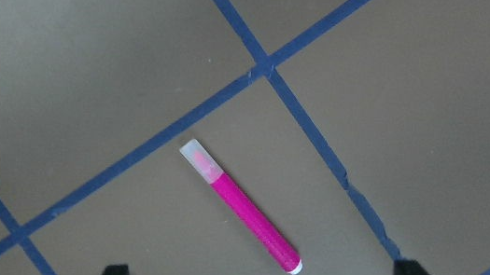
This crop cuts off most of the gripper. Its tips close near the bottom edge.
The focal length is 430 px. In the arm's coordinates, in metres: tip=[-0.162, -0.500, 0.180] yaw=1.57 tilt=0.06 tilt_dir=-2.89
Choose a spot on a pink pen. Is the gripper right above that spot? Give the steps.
Pink pen: pixel (279, 249)
Going straight down, the gripper lands at: (246, 177)
Gap right in the image ≈ 0.024 m
Gap up in the image ≈ -0.055 m
Image right, in the arm's axes = (cos(yaw), sin(yaw)) = (cos(1.57), sin(1.57)) = (0.001, 1.000)
Image up, in the arm's axes = (-sin(yaw), cos(yaw)) = (-1.000, 0.001)
Move = gap right · image right + gap up · image up = 0.024 · (0.001, 1.000) + (-0.055) · (-1.000, 0.001) = (0.055, 0.024) m
Target = tip + move = (-0.162, -0.500) + (0.055, 0.024) = (-0.107, -0.476) m
Distance to move = √(0.055² + 0.024²) = 0.060 m
Lined up (within 0.02 m)? 0.060 ≥ 0.02, so no
